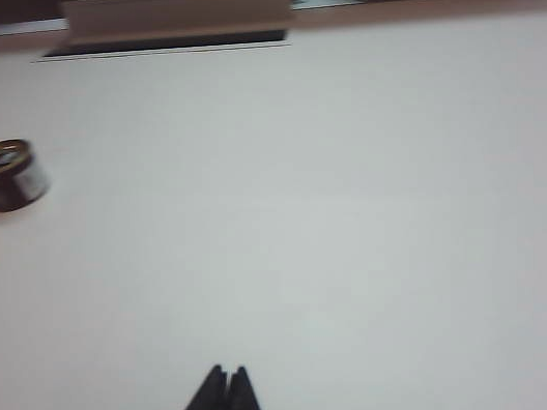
Seen from the camera, point 136,26 lies at a depth of 74.7 cm.
The z-distance from the camera to point 277,203 is 34.6 cm.
Taking depth into account, point 415,242 and point 274,94 are 26.2 cm apart.
Point 274,94 has a depth from the camera of 49.6 cm.
Relative to the camera, point 415,242 sits at a depth of 29.4 cm.
